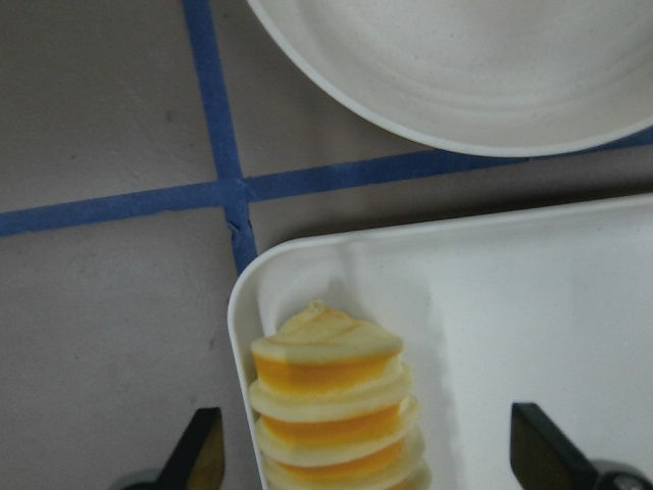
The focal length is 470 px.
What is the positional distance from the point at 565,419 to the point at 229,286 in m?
0.16

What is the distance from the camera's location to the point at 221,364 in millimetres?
211

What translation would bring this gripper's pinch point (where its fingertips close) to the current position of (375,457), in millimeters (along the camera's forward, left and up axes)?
(12, -5, -19)

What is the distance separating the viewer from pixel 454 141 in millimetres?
153

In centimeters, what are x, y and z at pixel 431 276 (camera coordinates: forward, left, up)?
(19.3, -4.2, -1.3)

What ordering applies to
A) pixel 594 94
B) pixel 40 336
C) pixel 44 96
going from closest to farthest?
pixel 594 94
pixel 44 96
pixel 40 336

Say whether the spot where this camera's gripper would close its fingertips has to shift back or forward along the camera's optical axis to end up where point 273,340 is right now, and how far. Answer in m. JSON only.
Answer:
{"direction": "forward", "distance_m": 0.020}

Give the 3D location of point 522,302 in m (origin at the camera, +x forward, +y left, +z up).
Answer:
(0.194, -0.079, -0.024)

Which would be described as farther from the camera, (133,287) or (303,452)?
(133,287)

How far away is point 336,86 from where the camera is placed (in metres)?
0.15

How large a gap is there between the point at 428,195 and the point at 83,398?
180 millimetres

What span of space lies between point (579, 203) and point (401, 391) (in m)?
0.10

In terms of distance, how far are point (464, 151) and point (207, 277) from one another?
0.375ft

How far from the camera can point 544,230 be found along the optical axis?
0.18 meters

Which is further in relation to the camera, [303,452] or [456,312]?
[456,312]

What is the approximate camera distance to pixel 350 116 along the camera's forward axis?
0.18 metres

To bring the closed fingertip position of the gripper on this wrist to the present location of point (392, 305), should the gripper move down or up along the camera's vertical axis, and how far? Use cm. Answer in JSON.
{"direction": "up", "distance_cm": 3.2}

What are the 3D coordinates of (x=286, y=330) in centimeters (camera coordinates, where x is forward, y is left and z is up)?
(18.5, 1.7, -3.3)

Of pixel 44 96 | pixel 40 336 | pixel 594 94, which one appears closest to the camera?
pixel 594 94

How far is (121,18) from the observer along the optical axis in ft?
0.57

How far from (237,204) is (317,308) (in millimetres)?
53

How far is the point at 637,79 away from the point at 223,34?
14.4 centimetres

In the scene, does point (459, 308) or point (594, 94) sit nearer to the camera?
point (594, 94)

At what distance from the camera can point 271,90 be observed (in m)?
0.18

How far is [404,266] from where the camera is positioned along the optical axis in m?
0.19

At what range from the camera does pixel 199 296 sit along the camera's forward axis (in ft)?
0.66

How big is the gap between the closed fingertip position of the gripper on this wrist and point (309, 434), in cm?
2.3
